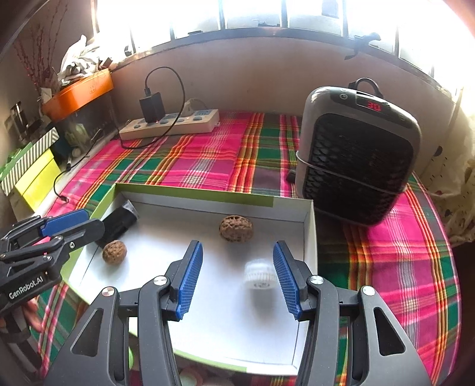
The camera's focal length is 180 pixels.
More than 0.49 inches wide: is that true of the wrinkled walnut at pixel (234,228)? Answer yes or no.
yes

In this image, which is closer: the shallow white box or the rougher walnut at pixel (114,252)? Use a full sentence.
In the depth comparison of the shallow white box and the rougher walnut at pixel (114,252), the closer one is the shallow white box.

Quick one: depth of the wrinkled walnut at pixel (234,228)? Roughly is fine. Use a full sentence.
The distance between the lens and the wrinkled walnut at pixel (234,228) is 6 inches.

